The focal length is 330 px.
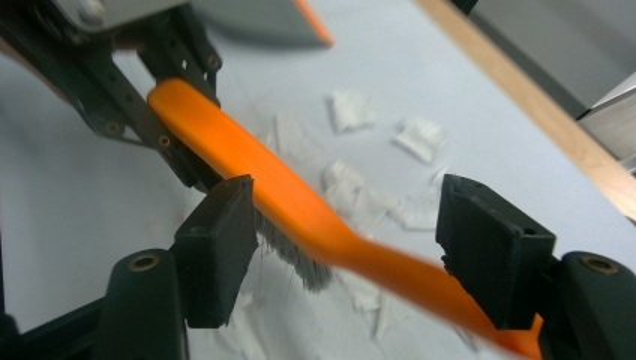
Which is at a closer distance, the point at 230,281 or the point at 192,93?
the point at 230,281

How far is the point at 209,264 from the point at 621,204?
46.5 cm

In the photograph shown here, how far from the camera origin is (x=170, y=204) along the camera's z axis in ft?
0.802

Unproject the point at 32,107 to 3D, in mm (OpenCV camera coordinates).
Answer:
(-234, -59, 265)

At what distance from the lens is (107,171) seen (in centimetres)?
24.9

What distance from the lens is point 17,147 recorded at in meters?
0.246

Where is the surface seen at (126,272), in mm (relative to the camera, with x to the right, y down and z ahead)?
(-37, 18, 62)

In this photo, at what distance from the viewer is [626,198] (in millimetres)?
368

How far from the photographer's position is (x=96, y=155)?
0.255 meters

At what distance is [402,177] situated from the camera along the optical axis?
29.8 centimetres

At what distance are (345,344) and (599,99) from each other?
1731 mm

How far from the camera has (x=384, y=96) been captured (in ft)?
1.159

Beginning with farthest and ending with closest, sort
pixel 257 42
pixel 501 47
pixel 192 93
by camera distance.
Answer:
pixel 501 47, pixel 257 42, pixel 192 93

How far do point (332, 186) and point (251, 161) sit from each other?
0.140 meters

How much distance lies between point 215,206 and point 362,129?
25.7 centimetres

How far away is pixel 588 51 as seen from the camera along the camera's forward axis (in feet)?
4.441

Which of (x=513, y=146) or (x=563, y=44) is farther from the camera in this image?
(x=563, y=44)

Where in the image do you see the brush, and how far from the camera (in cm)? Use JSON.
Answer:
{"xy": [248, 161], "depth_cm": 13.6}
